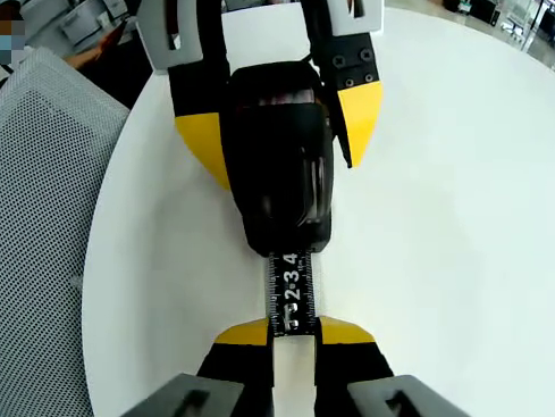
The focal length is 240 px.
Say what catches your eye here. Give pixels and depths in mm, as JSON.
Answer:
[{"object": "blade", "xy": [291, 290], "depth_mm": 121}]

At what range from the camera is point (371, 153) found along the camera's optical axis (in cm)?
16.3

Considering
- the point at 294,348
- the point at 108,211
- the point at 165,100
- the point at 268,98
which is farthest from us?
the point at 165,100

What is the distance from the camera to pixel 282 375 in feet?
0.365

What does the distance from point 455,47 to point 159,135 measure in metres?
0.438

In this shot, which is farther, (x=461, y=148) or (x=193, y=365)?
(x=461, y=148)

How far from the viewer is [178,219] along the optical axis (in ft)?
0.523

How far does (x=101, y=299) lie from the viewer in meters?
0.140

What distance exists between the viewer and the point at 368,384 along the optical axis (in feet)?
0.169

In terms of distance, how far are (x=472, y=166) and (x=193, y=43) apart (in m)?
0.212

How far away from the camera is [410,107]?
0.593 feet

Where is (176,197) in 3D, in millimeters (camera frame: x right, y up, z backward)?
(-75, 8, -168)

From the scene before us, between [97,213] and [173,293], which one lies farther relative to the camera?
[97,213]

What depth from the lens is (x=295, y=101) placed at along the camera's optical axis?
82mm

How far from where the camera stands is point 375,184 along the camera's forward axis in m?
0.153

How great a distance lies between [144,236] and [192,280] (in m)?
0.053

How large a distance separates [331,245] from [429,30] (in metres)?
0.416

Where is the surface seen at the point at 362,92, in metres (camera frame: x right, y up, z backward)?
(0.035, 0.049, -0.088)
